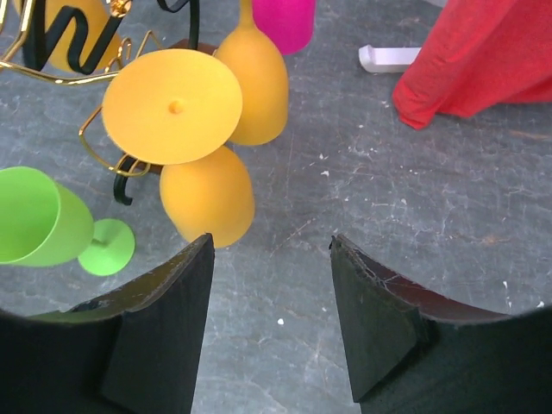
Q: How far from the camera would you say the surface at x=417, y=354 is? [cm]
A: approximately 6.3 centimeters
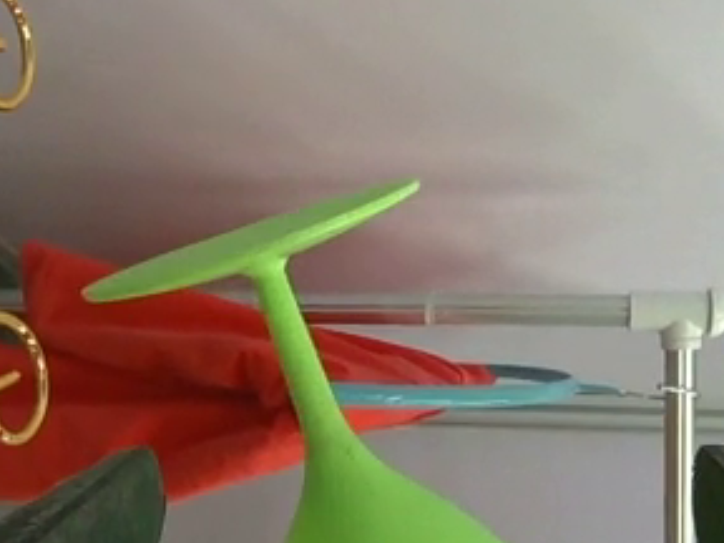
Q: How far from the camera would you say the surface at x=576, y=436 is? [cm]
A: approximately 100.8 centimeters
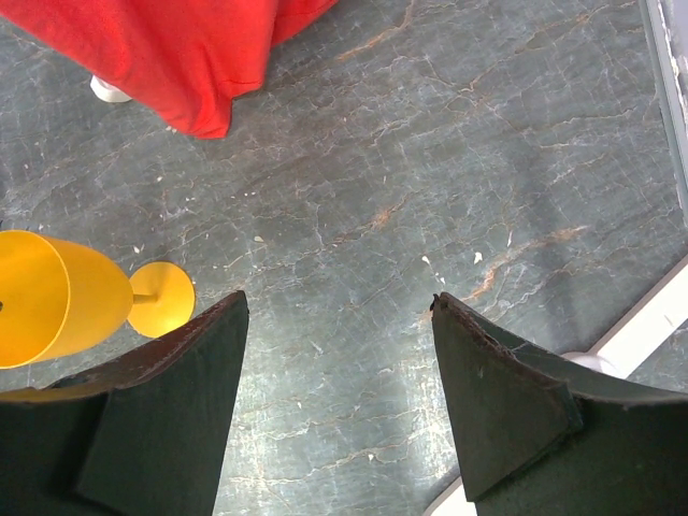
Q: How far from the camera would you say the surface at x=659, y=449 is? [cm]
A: approximately 4.9 centimeters
